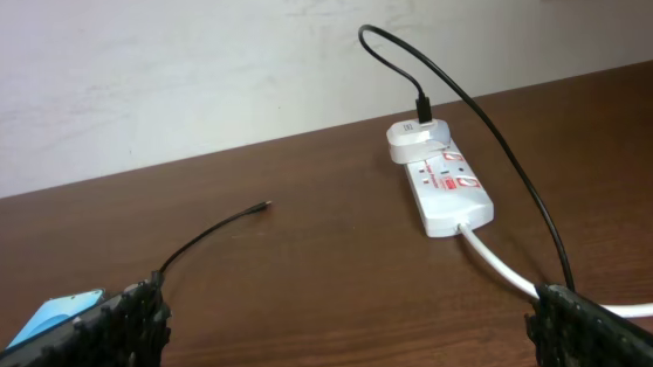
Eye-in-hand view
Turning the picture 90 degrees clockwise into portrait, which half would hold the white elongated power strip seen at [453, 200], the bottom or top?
bottom
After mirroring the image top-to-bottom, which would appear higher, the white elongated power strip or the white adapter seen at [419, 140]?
the white elongated power strip
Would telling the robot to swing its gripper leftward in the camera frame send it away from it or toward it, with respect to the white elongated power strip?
away from it
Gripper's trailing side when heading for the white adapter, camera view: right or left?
left
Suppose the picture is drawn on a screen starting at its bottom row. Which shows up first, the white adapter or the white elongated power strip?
the white elongated power strip
